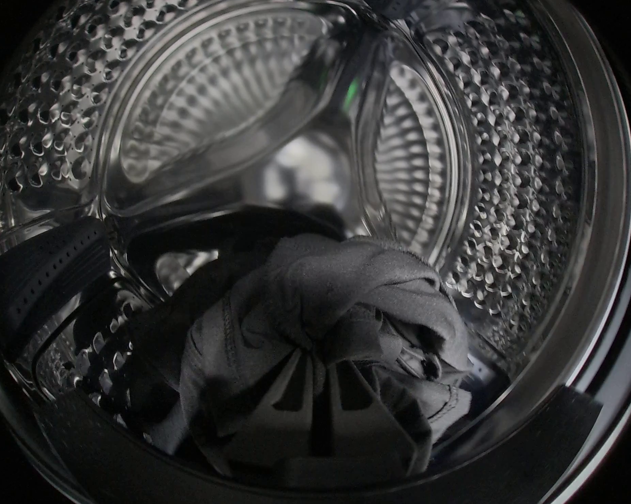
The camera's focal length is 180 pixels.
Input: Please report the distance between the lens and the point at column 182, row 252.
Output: 17.0 cm
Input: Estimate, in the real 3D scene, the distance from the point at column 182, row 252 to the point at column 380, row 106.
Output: 26.3 cm
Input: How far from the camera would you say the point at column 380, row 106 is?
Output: 14.2 cm
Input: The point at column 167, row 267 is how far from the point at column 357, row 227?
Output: 22.8 cm
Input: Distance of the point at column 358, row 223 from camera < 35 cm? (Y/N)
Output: Y
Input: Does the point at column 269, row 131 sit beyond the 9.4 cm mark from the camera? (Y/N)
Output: Y
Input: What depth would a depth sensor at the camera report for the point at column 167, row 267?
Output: 17.4 cm
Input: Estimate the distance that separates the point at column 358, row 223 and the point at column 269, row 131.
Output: 12.8 cm
